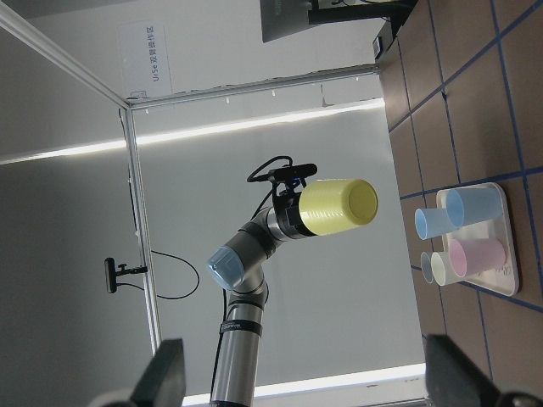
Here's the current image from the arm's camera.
<question>I'd like to know the width of the cup near 473,256. Answer in a sentence.</question>
<answer>The true width of the cup near 473,256 is 6.4 cm.</answer>
<question>So how far away from us is the cup near 473,256 in this picture? Answer in a sentence.</question>
<answer>The cup near 473,256 is at a depth of 75.0 cm.</answer>
